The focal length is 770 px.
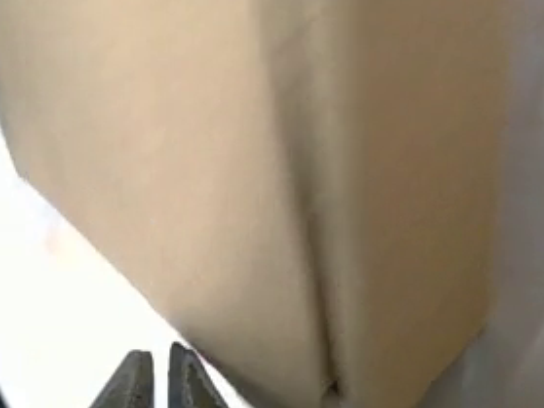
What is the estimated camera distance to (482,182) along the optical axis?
0.113 metres

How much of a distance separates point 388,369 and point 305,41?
0.167 ft

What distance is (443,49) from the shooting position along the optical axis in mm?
106

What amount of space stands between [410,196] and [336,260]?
0.046ft

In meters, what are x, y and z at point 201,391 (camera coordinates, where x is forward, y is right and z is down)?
(0.116, -0.011, 0.029)

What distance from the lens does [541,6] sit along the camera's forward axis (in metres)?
0.103

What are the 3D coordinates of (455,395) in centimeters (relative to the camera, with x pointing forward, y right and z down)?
(11.7, 2.7, 2.9)

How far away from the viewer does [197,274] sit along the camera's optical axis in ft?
0.468

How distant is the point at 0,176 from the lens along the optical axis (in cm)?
24.8

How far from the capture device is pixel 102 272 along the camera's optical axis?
199mm

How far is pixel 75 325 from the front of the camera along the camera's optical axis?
0.215 meters

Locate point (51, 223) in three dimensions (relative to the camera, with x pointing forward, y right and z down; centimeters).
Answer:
(22.1, -6.5, 0.6)

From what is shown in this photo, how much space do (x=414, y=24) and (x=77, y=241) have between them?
132 millimetres

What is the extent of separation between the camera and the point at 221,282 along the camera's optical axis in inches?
5.40

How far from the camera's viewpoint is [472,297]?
115 mm

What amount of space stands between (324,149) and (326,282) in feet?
0.068

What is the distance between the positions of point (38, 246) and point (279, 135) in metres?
0.139
